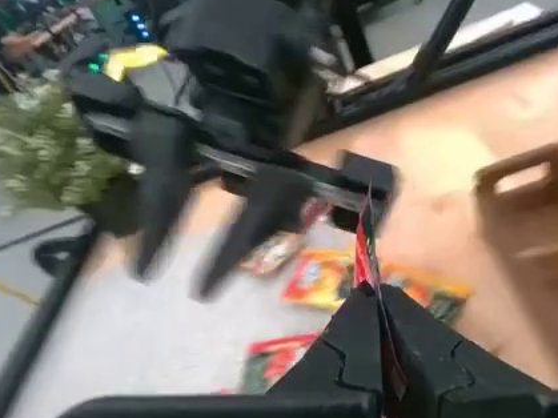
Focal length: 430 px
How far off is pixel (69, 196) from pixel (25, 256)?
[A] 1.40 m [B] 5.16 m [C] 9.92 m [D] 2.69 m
D
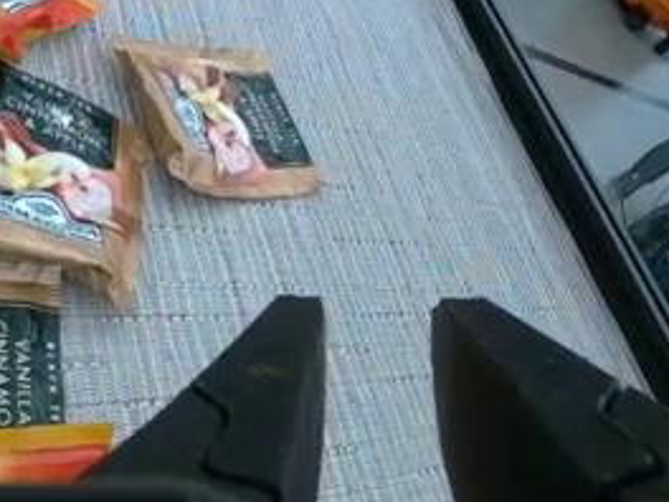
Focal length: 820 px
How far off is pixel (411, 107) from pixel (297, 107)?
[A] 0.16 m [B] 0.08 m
B
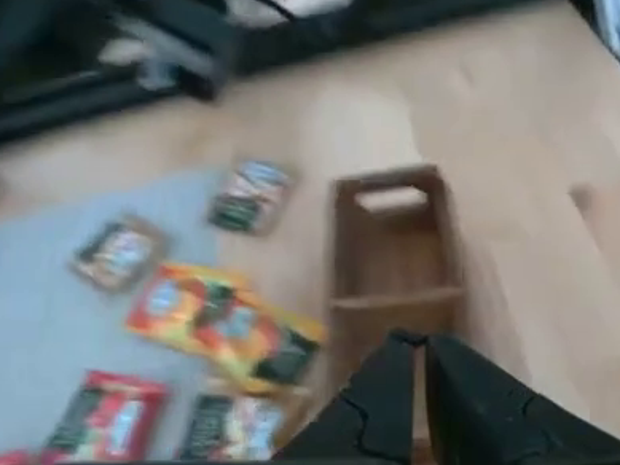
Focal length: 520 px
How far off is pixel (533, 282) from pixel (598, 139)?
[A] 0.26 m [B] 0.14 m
B
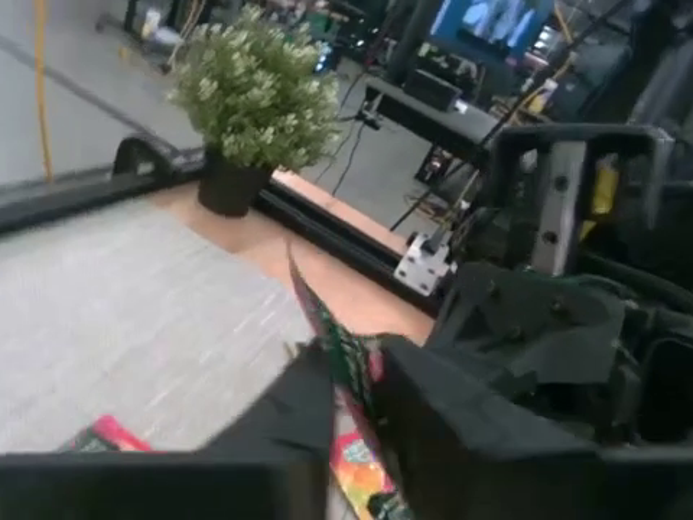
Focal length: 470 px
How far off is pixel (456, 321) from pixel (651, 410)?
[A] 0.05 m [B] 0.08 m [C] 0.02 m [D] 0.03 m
B
